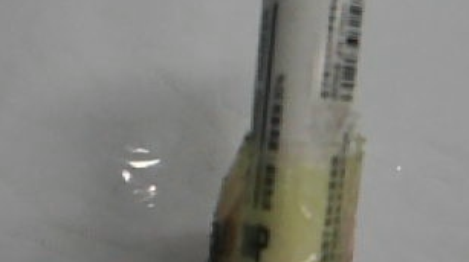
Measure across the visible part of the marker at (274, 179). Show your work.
Physical size: about 1.9 cm
Edges: (226, 174), (360, 188)
Size in pixels = sqrt((360 - 226)^2 + (188 - 174)^2) = 135 px
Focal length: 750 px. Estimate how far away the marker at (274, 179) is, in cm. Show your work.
Distance = focal length * physical size / size in pixels = 750 * 1.9 / 135 = 10.6 cm
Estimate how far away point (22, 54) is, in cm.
15.6
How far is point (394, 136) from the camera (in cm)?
17.8
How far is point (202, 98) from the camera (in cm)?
16.6
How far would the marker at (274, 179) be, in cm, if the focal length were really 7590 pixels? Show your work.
Distance = focal length * physical size / size in pixels = 7590 * 1.9 / 135 = 106.8 cm
